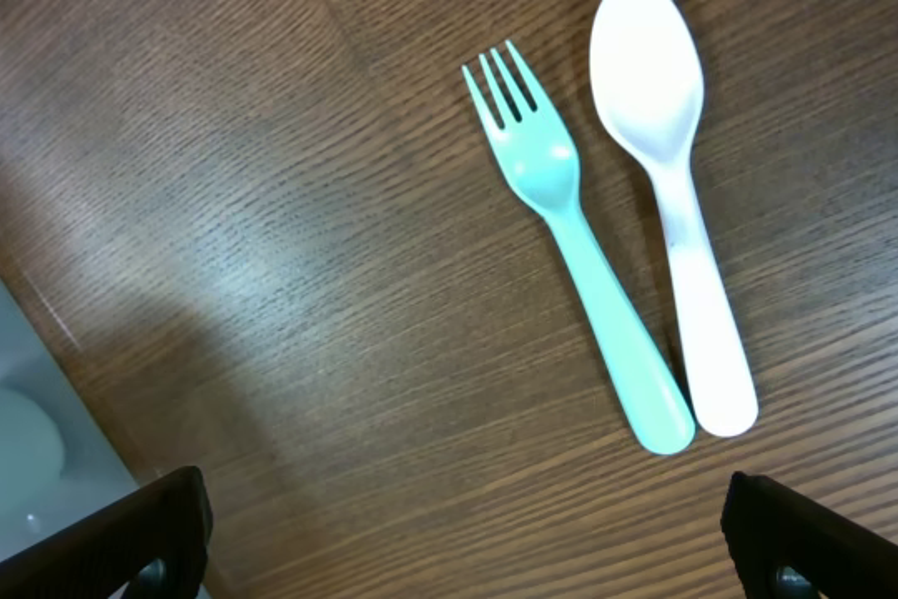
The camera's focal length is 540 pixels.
<question>How much lateral travel brings the tool tip in line with the white spoon at pixel (646, 75)?</question>
<answer>5.1 cm to the right</answer>
<question>How should the TCP move, along its own three axes, to reach the fork at pixel (531, 142)?</question>
<answer>1.6 cm to the right; 4.4 cm up; 11.3 cm forward</answer>
<question>Teleop check: in the wrist view, should I jog up or down to line up with the white spoon at pixel (646, 75), and how far?</question>
<answer>6.4 cm up</answer>
<question>Depth of the white spoon at pixel (646, 75) from the viewer?</question>
<answer>Approx. 16.6 cm</answer>
